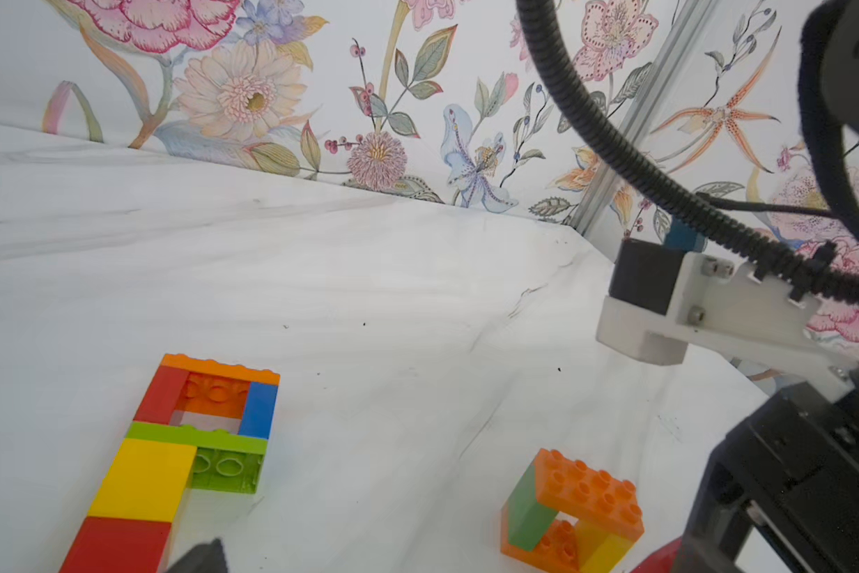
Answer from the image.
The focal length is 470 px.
Project the centers of the yellow brick @ (145, 482) and the orange brick @ (577, 491) onto the image's horizontal axis. Which end of the resulting interval, left or right, comes from the orange brick @ (577, 491)? Answer: right
Suppose the image is mirrored across its vertical midline. Is the orange brick @ (577, 491) then right or left of centre? Answer: left
Which way should I slide the crop box to centre the yellow brick @ (145, 482), right or left? Answer: left
